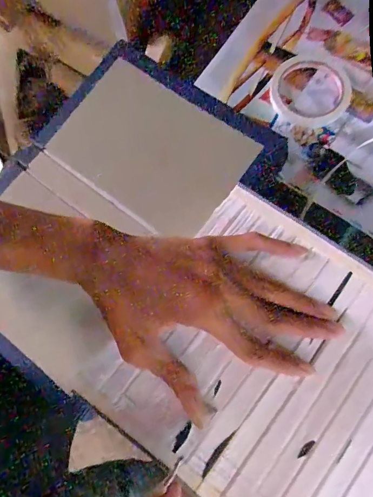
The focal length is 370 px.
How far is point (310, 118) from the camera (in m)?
0.47
